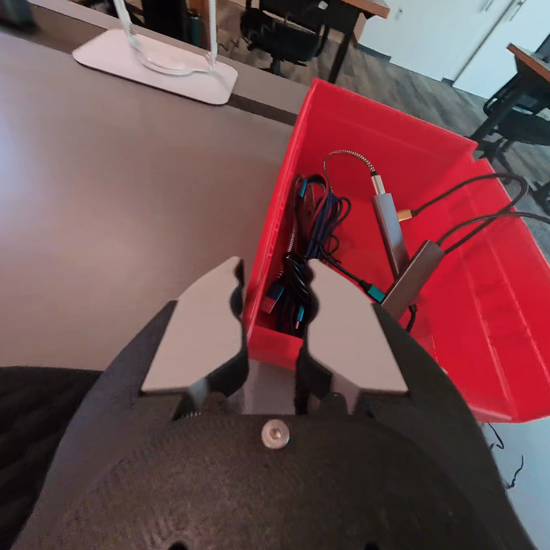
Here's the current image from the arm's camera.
Query: Seen from the camera, which is farther off, the gold plug @ (404, 214) or the white stand @ (154, 68)?
Result: white stand
Query: The point at (474, 204) or the red bin @ (491, 327): which one is farther away from the camera?
Result: point at (474, 204)
Query: Let me know the depth of the point at (420, 265). (in cm) Roughly is fine.
Result: 20
Query: What's the camera's distance to the point at (346, 116) (cm)? Roughly is fine.
Result: 27
Query: Depth of the point at (252, 349) from the viewer (cm)? Roughly is fine.
Result: 15
Query: Let me know the depth of the point at (285, 247). (in cm) Roughly is fine.
Result: 25
Query: Give the depth of the point at (134, 456) relative to the camera. (in cm) Roughly is fine.
Result: 5
